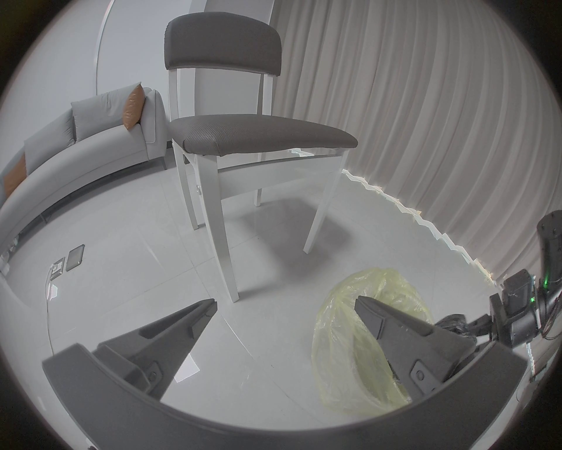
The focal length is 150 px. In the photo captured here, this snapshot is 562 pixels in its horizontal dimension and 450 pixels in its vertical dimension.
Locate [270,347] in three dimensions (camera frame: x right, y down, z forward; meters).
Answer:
(-0.030, 0.327, 0.341)

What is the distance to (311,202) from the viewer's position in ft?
2.980

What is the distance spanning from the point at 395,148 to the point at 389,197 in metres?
0.428

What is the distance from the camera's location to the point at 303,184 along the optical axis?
107.6cm

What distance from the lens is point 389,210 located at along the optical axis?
40.24 inches

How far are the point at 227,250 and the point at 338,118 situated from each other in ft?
5.348

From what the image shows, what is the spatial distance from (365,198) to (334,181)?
2.865 feet

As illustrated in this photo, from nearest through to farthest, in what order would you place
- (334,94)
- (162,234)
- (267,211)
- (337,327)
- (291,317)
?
(337,327), (291,317), (162,234), (267,211), (334,94)

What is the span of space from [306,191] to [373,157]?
78.0 cm

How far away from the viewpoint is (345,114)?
116.1 centimetres

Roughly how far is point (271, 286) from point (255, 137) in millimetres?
442

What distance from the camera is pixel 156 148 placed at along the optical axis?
2.706 ft

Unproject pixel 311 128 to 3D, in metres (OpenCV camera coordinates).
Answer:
(0.051, -0.167, 0.229)

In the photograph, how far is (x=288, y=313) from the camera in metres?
0.420

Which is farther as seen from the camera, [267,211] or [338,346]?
[267,211]

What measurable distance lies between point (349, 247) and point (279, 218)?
14.20 inches

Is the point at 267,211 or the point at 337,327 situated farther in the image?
the point at 267,211

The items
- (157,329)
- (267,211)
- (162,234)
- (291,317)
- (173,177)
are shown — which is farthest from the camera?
(173,177)

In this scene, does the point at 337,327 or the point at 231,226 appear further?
the point at 231,226

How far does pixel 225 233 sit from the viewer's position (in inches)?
9.72

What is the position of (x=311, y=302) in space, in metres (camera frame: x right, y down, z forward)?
(0.096, 0.249, 0.457)

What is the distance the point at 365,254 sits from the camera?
2.119ft

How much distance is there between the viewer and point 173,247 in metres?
0.521
